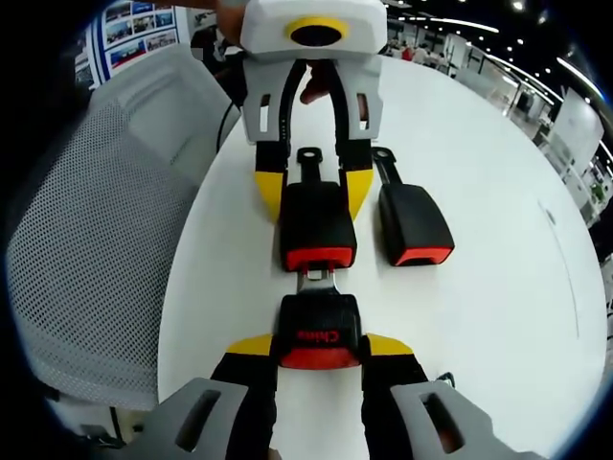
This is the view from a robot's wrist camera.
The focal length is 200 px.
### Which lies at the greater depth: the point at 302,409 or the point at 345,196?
point at 345,196

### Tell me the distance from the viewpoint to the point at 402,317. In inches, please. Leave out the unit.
5.2

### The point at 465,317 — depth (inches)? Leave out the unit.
5.0

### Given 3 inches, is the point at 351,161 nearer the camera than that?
nope

